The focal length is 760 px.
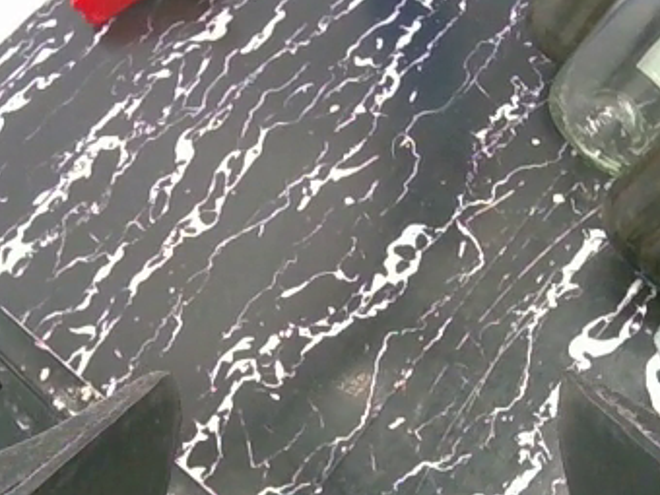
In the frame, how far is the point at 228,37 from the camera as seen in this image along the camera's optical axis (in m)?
0.66

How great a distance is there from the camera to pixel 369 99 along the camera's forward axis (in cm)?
55.7

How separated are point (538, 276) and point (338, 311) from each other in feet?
0.39

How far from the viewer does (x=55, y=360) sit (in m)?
0.52

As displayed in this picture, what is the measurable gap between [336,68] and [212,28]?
5.83 inches

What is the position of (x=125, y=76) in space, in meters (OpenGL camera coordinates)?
(-0.177, 0.147, -0.680)

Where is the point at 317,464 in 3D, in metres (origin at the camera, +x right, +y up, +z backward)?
(-0.007, -0.118, -0.408)

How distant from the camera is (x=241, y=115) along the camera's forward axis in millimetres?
596

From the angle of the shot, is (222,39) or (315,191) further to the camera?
(222,39)

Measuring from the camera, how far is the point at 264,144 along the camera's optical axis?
22.37 inches

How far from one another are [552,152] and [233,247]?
217 mm

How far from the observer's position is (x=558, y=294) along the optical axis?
1.361 feet

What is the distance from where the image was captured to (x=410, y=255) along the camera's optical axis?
0.47 metres

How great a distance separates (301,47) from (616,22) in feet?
0.89

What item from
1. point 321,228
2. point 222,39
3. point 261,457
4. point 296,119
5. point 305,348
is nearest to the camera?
point 261,457

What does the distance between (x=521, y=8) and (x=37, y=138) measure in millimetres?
415

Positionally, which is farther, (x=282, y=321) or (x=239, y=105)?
(x=239, y=105)

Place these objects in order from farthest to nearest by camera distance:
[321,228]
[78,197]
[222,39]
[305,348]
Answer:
[222,39]
[78,197]
[321,228]
[305,348]

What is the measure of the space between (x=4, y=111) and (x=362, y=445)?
0.50 meters

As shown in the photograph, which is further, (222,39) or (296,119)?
(222,39)

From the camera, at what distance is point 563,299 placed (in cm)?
41.2

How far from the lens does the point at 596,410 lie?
0.12 metres

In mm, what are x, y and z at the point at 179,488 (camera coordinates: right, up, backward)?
(-86, -138, -434)
